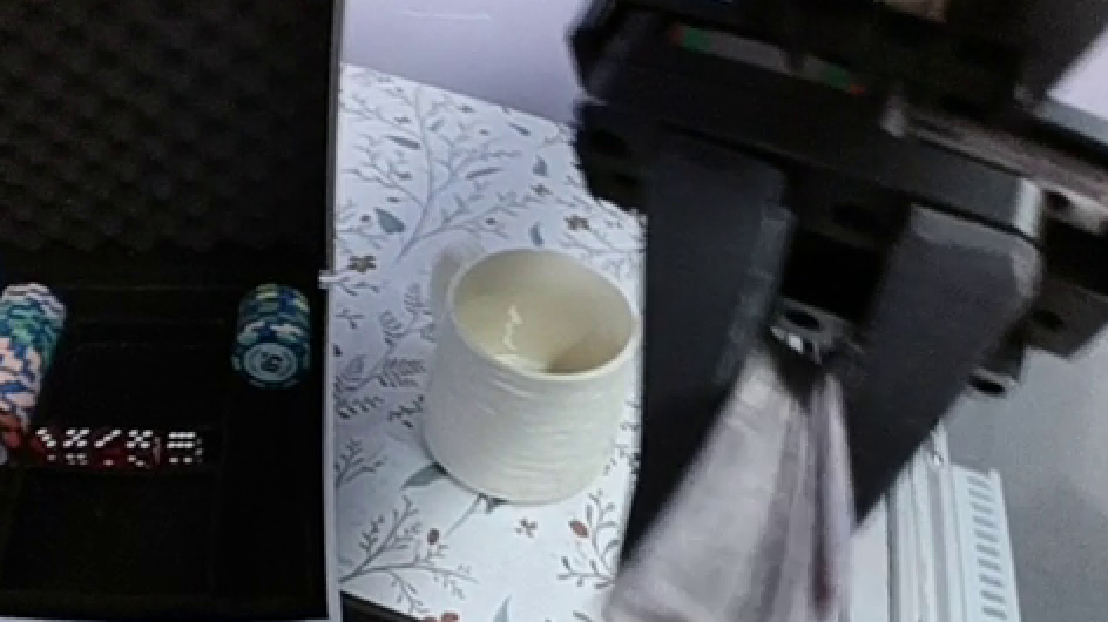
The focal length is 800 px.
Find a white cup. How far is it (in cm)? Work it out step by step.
Location: (538, 334)
Edges: (523, 503), (539, 252)
Apparent span = √((539 - 523)² + (503 - 252)²) = 252 px
Physical span ≈ 12.2 cm
Distance from the camera = focal length · physical span / apparent span = 800 · 12.2 / 252 = 38.7 cm
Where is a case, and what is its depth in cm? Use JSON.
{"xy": [130, 41], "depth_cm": 29.4}
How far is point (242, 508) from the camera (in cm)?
32.1
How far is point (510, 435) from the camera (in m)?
0.35
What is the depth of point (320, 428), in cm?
34.7
